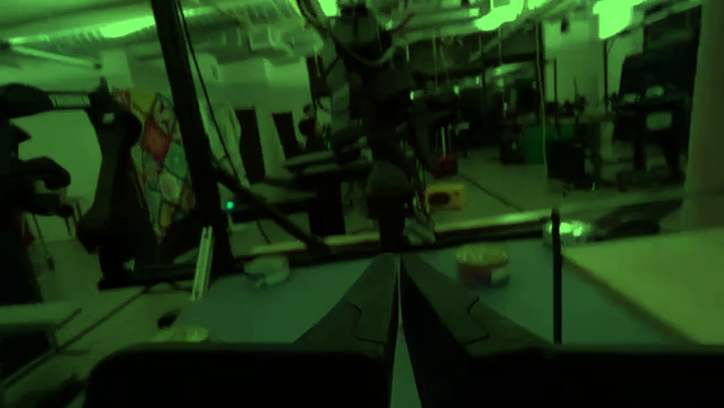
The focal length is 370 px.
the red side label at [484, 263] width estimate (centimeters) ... 7.8
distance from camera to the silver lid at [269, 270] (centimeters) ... 67.9
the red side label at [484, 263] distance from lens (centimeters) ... 55.4
